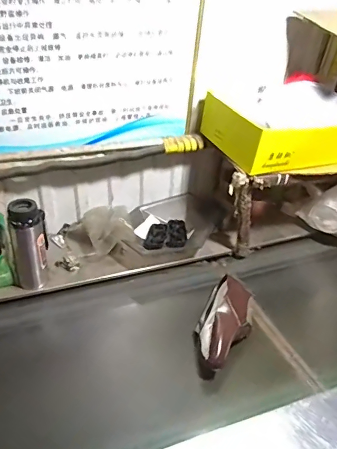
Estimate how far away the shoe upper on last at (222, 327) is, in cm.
96.0
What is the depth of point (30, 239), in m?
1.01
